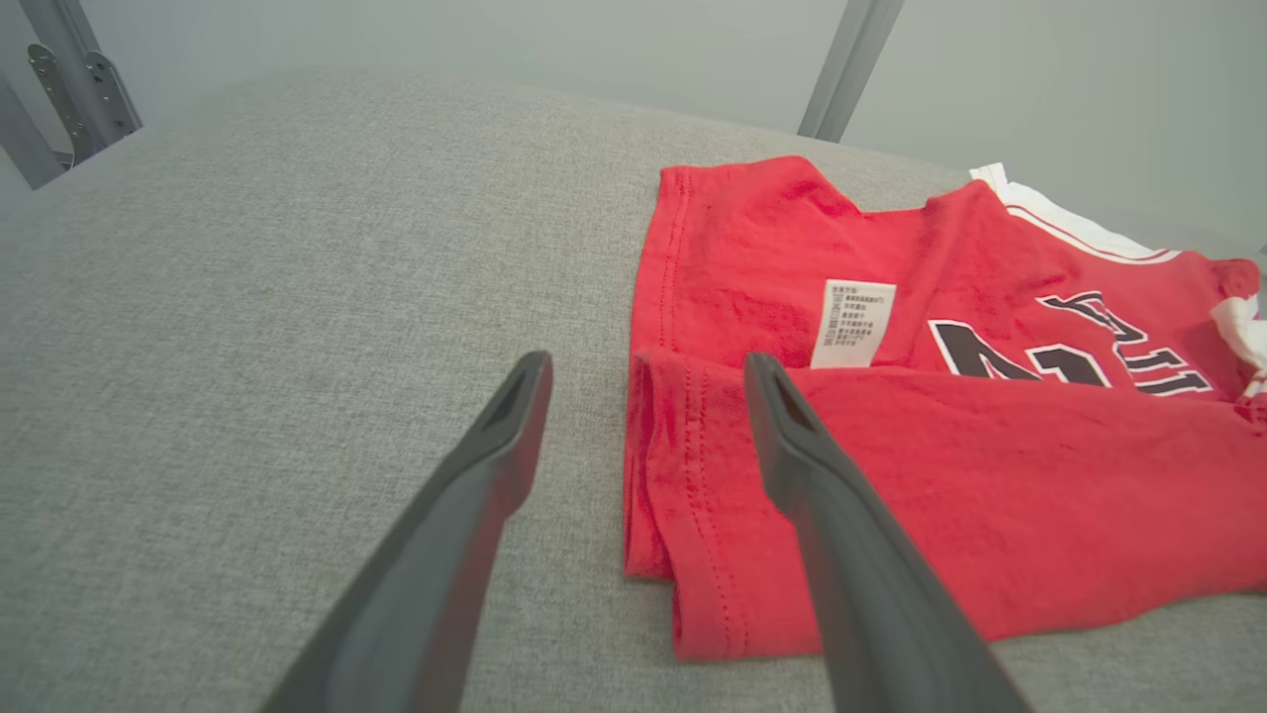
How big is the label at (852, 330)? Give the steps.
Actual span ~ 3.1 cm
Endpoints: (845, 367), (862, 281)
Apparent span = sqrt((862 - 845)**2 + (367 - 281)**2) = 88 px
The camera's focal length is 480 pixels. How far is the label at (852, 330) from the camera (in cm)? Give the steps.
Depth = focal length * actual span / apparent span = 480 * 3.1 / 88 = 16.9 cm
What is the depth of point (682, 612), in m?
0.122
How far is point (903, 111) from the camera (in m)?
0.712
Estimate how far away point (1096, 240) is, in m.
0.346
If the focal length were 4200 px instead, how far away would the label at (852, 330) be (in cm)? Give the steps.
Depth = focal length * actual span / apparent span = 4200 * 3.1 / 88 = 148.0 cm
